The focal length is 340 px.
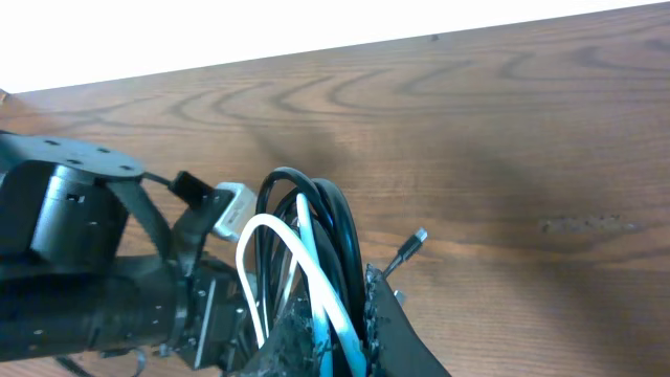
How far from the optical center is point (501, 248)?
35.7 cm

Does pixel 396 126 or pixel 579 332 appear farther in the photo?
pixel 396 126

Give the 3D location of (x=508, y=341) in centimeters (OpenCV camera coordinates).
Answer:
(16.7, 14.7, 31.8)

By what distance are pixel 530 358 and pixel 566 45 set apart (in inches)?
15.62

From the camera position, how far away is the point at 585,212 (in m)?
0.35

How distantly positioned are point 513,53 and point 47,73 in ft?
2.92

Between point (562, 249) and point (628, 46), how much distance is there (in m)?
0.29

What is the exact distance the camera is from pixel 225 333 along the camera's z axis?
0.23 metres

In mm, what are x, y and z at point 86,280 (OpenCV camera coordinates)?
(-143, 54, 196)

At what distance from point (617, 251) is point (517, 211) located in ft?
0.31

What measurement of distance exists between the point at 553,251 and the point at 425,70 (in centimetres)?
29.2

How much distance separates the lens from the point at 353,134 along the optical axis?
0.47 metres

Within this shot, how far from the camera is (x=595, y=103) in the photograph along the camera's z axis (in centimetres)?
40.3

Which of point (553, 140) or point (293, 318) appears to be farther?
point (553, 140)

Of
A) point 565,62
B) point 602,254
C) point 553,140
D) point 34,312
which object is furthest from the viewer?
point 565,62

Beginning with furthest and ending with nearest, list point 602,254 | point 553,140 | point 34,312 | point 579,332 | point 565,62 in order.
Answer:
point 565,62 > point 553,140 > point 602,254 > point 579,332 > point 34,312

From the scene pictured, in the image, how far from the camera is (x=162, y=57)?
62.8 centimetres

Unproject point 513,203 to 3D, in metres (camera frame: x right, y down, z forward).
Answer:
(0.201, 0.019, 0.375)

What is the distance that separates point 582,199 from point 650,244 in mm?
67

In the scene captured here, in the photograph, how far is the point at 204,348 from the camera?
0.736 ft

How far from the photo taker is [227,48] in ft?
1.94

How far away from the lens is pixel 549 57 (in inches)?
17.66

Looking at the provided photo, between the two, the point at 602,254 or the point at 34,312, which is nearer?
the point at 34,312
